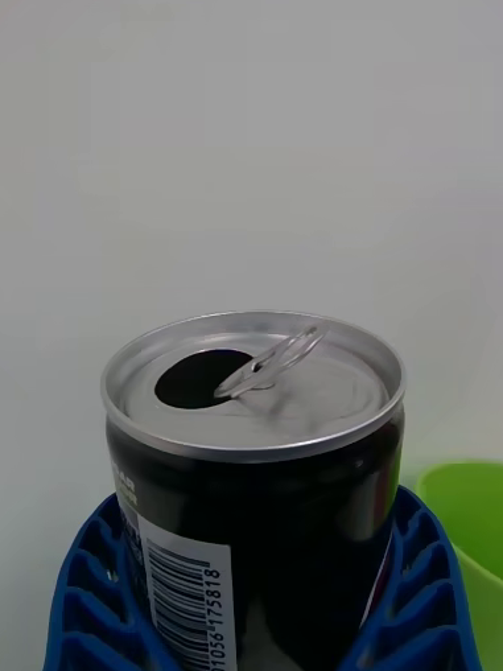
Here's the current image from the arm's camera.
how far is it point (7,588) to point (332,296)
Measure in cm. Digits only. Answer: 25.1
Point (431,192) is further than point (255,147) by how much? Measure in cm. Digits only. Answer: 5.7
How far away does point (7,588) sit from the point where this was shot? Measure in cm. Digits only. Answer: 29.6
Camera distance of point (185,0)? Measure in cm. Digits only. Answer: 23.4
Check: point (332,296) nearer than 70 cm to camera? (yes/no) Answer: yes
Work out how far point (442,163) is from the camera's viewpoint. Measure in cm. Digits only. Answer: 32.4
Tell me the distance from the camera to point (267,237). Measure in cm. Digits only. Answer: 29.1
